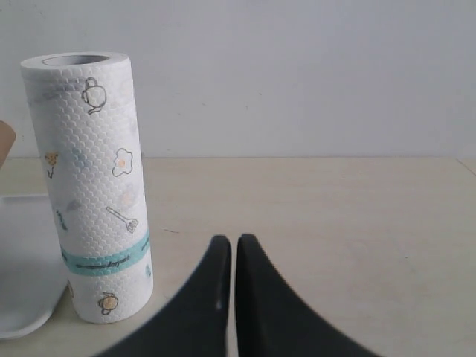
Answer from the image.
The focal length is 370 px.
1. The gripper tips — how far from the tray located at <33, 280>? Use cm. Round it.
39 centimeters
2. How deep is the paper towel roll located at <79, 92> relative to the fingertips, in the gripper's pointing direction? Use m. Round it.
0.17 meters
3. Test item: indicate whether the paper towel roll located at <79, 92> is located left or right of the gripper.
left
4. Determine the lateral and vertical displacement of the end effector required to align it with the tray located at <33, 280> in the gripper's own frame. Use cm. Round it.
left 23 centimeters, down 20 centimeters
